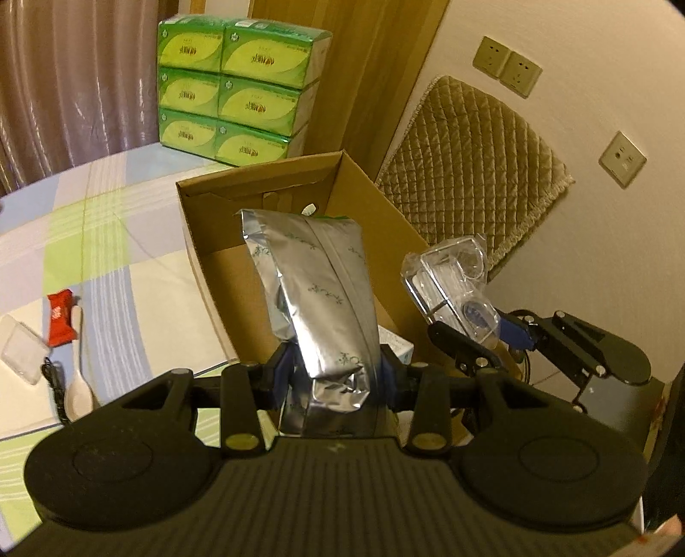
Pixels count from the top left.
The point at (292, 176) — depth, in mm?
Roughly 369 millimetres.
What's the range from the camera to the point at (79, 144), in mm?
Roughly 999 millimetres.
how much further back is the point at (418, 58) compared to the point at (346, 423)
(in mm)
Roughly 587 millimetres.
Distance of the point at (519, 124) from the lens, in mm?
Roughly 549 millimetres.
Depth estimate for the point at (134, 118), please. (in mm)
Roughly 1096 millimetres.
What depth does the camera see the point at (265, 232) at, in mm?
Roughly 132 millimetres.
